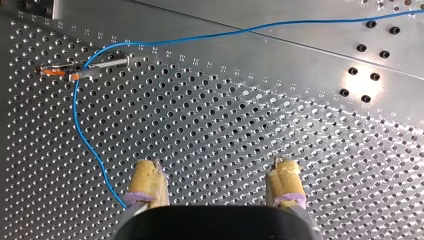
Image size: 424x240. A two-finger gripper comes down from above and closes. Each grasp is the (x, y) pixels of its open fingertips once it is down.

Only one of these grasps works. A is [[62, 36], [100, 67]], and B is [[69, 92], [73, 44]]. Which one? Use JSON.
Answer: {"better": "B", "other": "slips"}

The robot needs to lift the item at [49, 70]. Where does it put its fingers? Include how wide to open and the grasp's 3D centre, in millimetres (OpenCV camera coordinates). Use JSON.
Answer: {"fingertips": [[71, 83], [73, 54]], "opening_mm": 30, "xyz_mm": [-142, -60, 306]}

